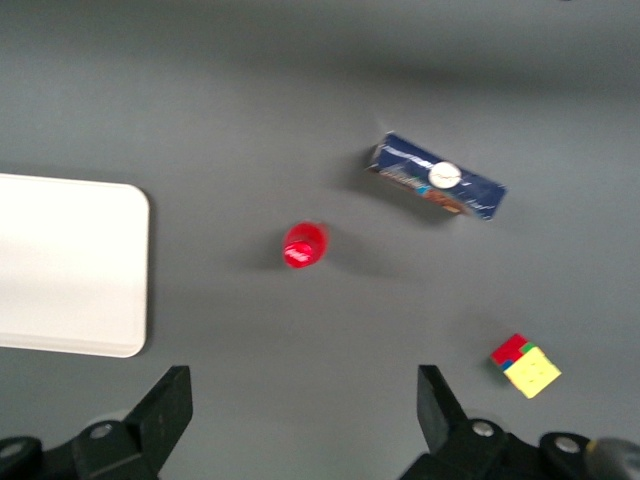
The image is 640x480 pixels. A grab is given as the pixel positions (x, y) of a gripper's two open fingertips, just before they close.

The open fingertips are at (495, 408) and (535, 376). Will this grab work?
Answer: No

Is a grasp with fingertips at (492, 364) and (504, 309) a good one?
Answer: No

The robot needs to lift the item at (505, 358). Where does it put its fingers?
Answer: [[502, 381], [542, 346]]

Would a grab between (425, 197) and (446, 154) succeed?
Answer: Yes

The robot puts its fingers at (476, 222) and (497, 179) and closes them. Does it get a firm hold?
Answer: No

